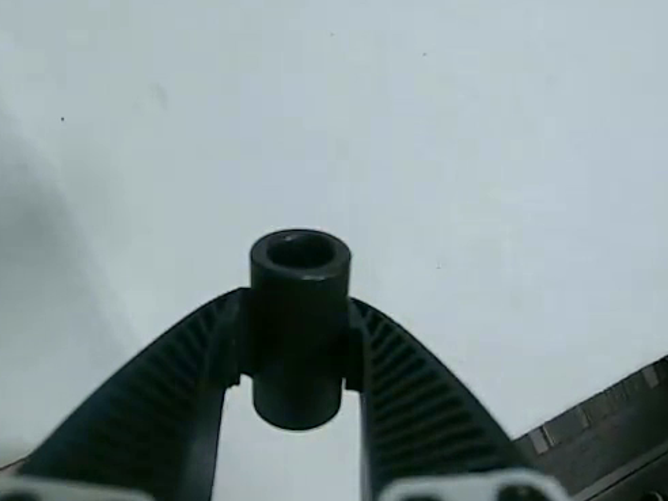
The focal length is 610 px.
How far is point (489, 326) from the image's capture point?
0.837ft

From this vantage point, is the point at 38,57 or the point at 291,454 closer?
the point at 38,57

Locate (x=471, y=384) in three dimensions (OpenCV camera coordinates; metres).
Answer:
(0.057, 0.056, 0.259)

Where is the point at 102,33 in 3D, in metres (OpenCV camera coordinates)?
(-0.082, -0.077, 0.212)

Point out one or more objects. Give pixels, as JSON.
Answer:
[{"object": "upright black sleeve", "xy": [302, 268]}]

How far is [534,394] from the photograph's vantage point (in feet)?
0.87

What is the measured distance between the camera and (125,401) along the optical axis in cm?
9.7

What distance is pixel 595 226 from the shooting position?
0.25 m

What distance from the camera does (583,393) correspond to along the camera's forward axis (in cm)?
26.8

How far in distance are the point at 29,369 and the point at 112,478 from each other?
173 millimetres

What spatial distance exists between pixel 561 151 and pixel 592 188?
0.81 inches

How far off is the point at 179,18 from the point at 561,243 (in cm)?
17.2

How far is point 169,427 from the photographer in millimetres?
92

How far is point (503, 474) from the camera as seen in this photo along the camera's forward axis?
8.5cm

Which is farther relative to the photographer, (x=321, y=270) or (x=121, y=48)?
(x=121, y=48)

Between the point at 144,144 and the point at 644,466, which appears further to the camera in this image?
the point at 644,466

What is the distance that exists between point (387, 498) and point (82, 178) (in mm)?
181

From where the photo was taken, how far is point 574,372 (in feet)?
0.87
